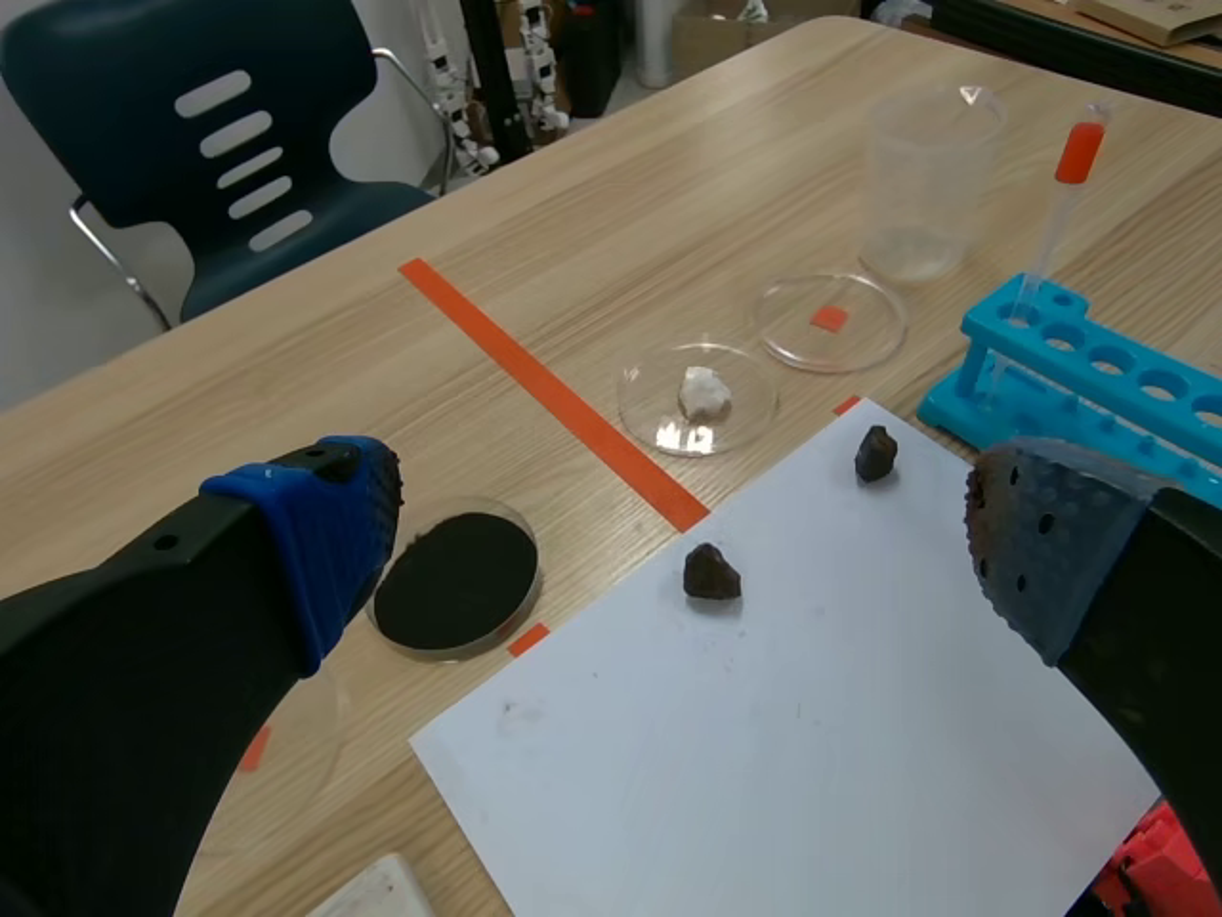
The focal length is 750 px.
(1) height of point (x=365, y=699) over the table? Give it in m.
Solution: 0.000m
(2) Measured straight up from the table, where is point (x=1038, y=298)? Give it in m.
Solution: 0.074m
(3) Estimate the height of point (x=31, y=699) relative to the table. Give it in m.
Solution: 0.262m
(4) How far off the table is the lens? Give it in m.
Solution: 0.313m
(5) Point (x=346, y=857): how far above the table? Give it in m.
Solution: 0.000m
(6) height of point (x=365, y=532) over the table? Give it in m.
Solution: 0.233m
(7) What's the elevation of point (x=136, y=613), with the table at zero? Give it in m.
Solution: 0.258m
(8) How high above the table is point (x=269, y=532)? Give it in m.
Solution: 0.247m
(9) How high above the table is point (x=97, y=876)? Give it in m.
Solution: 0.245m
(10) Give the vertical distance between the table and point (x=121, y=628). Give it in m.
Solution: 0.258m
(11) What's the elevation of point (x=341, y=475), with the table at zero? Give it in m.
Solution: 0.243m
